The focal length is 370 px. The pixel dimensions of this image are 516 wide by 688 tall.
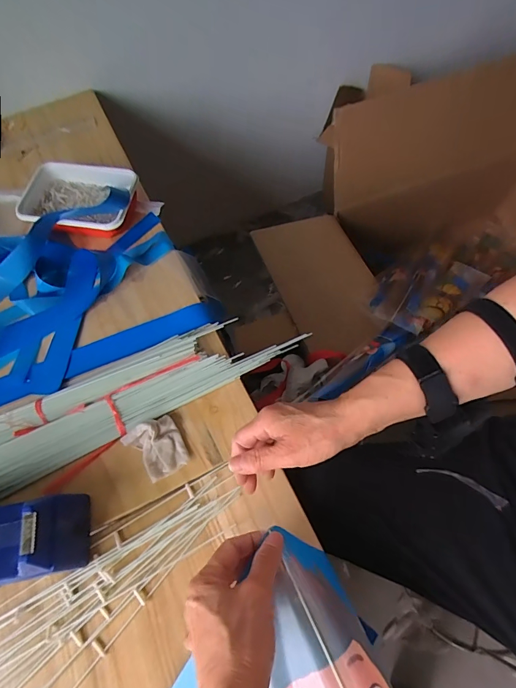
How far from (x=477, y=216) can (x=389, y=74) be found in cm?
47.6

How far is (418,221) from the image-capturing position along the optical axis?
105.5 centimetres

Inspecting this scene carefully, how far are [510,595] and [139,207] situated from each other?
669 millimetres

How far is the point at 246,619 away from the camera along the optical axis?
0.245 metres

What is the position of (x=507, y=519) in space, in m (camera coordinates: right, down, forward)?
(0.241, 0.169, 0.358)

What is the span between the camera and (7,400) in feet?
1.516

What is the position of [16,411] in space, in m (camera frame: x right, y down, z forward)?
(-0.286, 0.080, 0.441)

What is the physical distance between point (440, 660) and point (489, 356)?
0.786m

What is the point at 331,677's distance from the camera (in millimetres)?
295

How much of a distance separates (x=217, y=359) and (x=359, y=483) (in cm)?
21.9

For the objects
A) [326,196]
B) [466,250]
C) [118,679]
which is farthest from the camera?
[326,196]

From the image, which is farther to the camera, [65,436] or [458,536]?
[65,436]

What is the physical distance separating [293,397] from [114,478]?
30.1 cm

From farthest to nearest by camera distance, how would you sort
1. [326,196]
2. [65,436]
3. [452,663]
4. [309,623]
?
[326,196] > [452,663] > [65,436] > [309,623]

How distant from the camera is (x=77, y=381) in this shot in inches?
18.16

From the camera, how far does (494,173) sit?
0.991m

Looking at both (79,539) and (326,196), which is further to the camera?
(326,196)

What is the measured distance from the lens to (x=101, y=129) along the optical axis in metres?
0.679

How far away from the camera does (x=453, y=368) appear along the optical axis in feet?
0.987

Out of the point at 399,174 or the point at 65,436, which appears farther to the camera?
the point at 399,174

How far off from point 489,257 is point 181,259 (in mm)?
871

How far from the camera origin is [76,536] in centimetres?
37.2

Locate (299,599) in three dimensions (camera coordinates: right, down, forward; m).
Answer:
(0.035, 0.215, 0.313)
